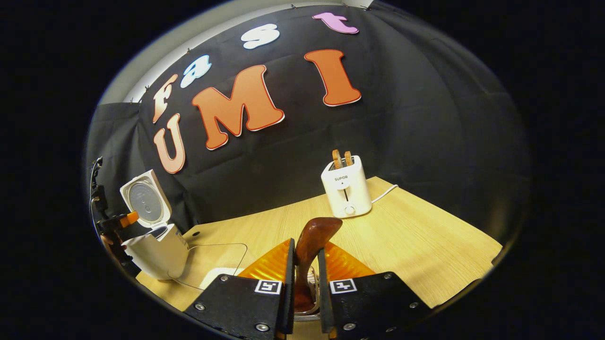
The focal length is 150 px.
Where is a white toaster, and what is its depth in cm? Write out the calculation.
Location: (347, 186)
Edges: (326, 192), (366, 182)
Size in the image = √((366 - 326)² + (192 - 182)²) = 41 px
Real size ≈ 12.9 cm
Depth = focal length · real size / size in the image = 150 · 12.9 / 41 = 47.2 cm
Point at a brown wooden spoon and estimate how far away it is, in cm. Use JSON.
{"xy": [321, 229], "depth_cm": 10.3}
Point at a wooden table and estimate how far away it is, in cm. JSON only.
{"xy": [415, 245], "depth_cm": 23.7}
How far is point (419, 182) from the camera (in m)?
0.563
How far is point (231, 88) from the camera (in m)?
0.507
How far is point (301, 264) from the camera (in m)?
0.109
